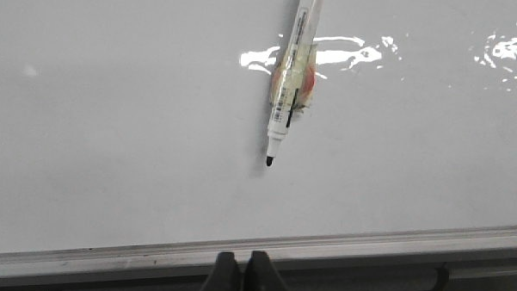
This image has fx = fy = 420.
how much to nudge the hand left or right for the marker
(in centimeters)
Right 3.8 centimetres.

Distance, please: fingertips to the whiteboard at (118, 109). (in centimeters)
Around 21.6 centimetres.

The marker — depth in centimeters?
Around 27.7 centimetres.

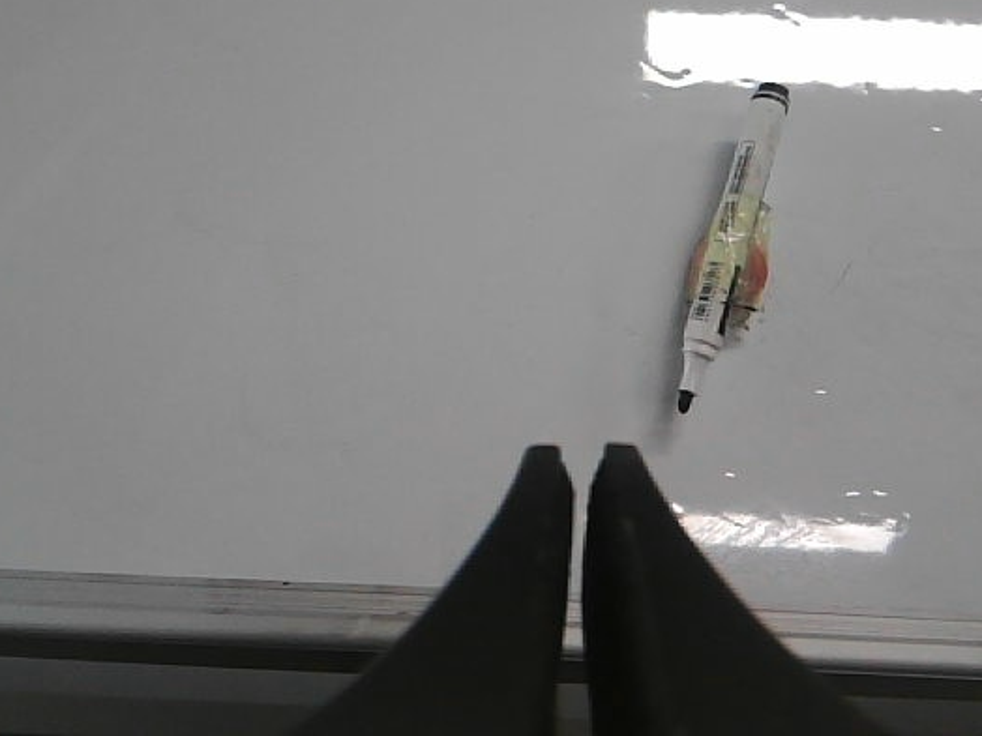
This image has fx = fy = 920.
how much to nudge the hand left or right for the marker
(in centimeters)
Right 6.3 centimetres.

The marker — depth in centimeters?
Around 35.3 centimetres.

